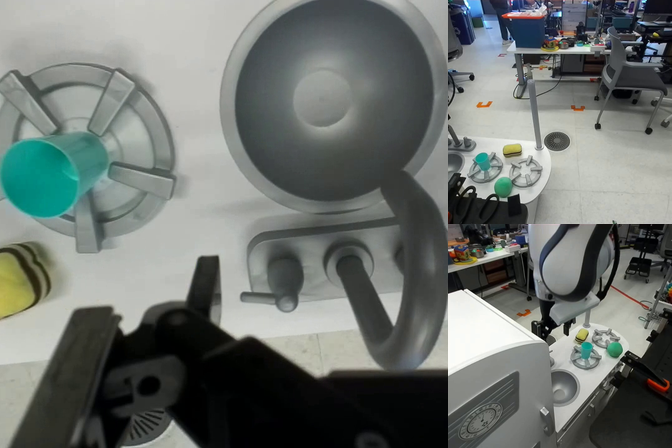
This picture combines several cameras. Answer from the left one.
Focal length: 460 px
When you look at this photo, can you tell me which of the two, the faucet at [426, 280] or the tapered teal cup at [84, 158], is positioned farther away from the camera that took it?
The tapered teal cup

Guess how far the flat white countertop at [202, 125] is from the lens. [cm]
34.7 centimetres

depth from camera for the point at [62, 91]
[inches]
13.7 inches

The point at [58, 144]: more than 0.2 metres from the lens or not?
Yes

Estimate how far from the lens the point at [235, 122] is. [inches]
13.2 inches

